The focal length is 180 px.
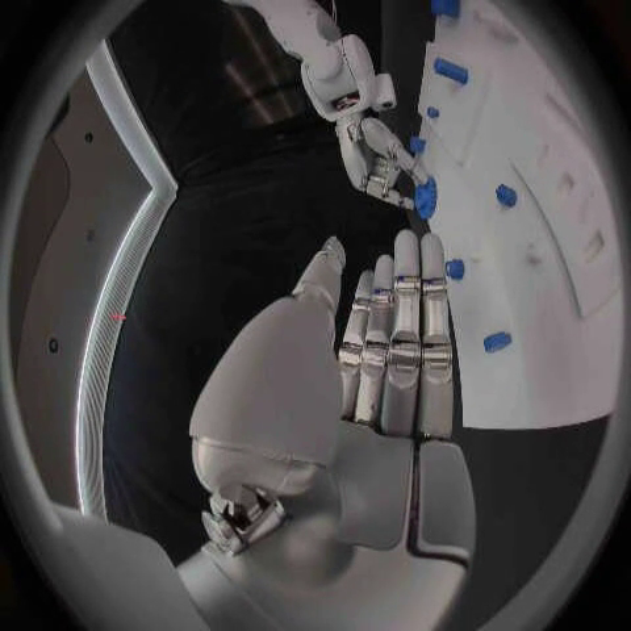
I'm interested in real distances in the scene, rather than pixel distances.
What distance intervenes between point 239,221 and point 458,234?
1099 mm

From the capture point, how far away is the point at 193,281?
89.0cm

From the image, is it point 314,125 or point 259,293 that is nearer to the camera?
point 259,293

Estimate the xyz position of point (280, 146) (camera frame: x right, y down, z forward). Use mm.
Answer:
(-295, -1061, 1139)

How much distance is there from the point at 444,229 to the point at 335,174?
1.000 meters

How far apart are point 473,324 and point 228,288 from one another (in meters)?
0.936

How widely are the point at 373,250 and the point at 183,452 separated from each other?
1.159m

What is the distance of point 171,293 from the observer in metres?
0.894

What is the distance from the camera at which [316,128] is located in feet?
3.541

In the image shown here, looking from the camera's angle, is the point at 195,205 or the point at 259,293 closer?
the point at 259,293

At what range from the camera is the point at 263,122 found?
1036 mm

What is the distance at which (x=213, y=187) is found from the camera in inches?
45.96

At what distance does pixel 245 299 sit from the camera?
804 millimetres

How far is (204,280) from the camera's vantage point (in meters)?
0.880

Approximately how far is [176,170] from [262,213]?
1.255 m

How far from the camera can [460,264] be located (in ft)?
0.555

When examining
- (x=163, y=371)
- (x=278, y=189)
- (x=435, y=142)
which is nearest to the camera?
(x=435, y=142)

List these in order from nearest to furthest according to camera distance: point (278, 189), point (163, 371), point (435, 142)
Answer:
point (435, 142), point (163, 371), point (278, 189)

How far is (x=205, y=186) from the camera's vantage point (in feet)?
3.948

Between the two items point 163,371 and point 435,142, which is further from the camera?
point 163,371

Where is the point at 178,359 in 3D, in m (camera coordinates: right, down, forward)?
(-0.725, 0.172, 0.755)

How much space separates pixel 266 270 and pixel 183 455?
82.0 cm

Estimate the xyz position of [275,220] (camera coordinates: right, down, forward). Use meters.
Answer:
(-0.240, -0.433, 0.927)
